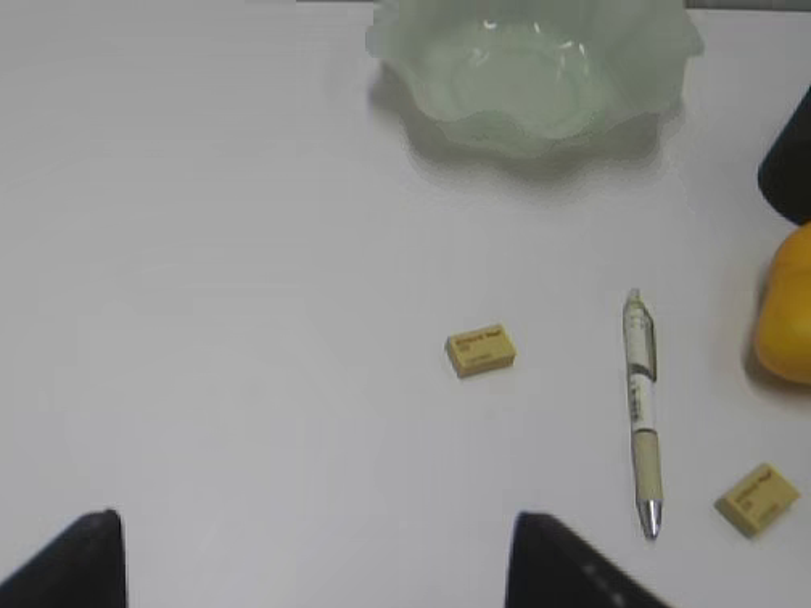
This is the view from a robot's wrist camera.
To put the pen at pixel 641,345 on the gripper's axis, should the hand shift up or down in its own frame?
down
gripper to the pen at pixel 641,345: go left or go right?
right
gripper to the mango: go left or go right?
right
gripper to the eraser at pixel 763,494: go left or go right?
right
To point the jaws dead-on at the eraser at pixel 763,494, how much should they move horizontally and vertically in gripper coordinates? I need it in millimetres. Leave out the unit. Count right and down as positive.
[218, 124]
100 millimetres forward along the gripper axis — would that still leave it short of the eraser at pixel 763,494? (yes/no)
yes
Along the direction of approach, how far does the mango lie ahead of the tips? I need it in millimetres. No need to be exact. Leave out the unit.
282
